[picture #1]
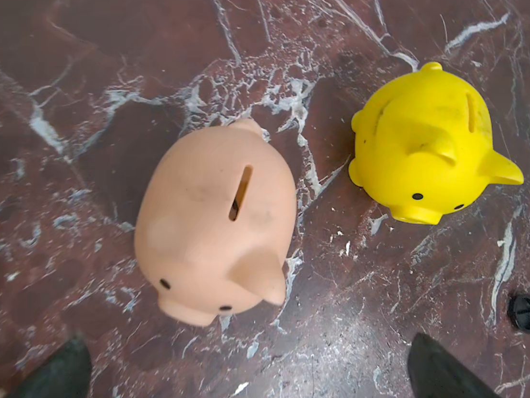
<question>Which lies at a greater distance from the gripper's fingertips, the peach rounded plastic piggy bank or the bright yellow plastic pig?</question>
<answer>bright yellow plastic pig</answer>
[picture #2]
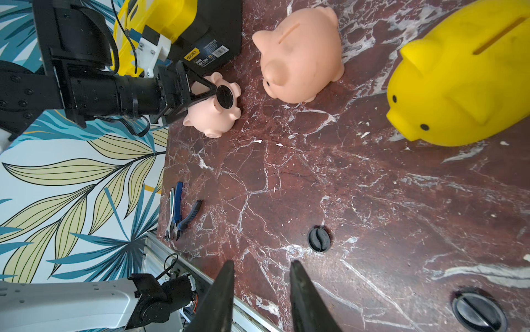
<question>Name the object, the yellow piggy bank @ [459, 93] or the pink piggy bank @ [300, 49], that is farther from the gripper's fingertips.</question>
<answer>pink piggy bank</answer>
